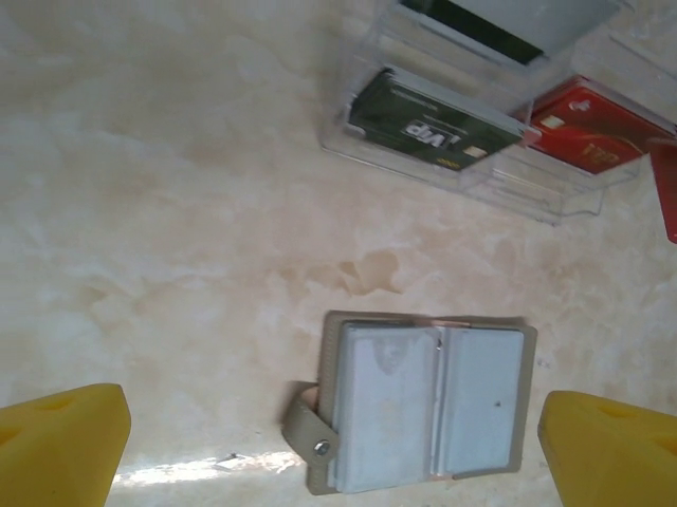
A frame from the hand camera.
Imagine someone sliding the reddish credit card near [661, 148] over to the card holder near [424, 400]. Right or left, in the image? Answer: left
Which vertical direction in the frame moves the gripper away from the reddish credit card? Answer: down
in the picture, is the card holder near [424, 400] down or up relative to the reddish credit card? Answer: down
